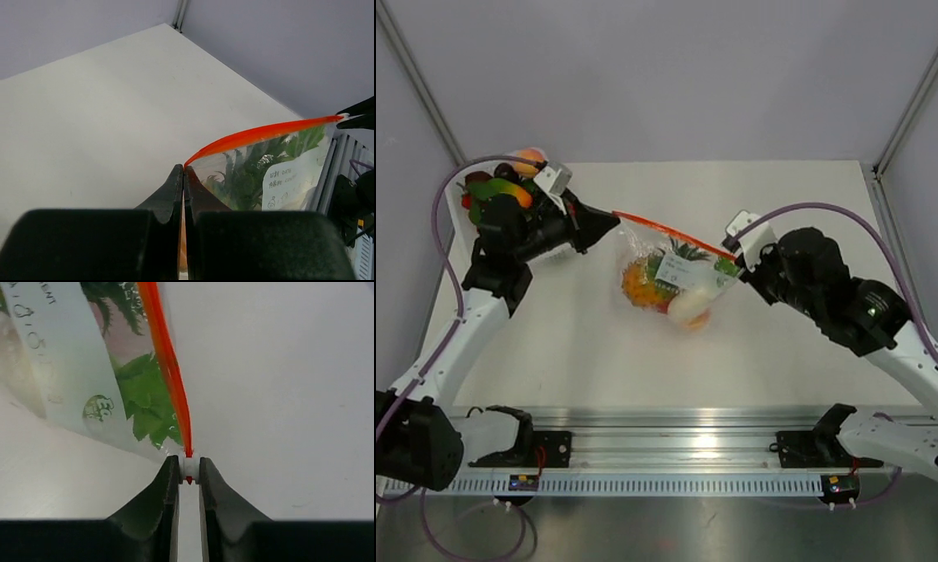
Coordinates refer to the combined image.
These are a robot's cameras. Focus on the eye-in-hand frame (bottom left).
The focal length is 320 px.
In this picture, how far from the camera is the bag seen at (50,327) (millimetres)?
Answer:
156 millimetres.
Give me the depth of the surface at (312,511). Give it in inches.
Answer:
19.4 inches.
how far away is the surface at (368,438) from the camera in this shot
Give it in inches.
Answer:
21.6 inches.
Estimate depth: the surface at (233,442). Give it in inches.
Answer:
18.2 inches.
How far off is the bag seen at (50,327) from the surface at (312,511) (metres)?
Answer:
0.464 metres.
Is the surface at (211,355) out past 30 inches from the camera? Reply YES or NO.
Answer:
NO.
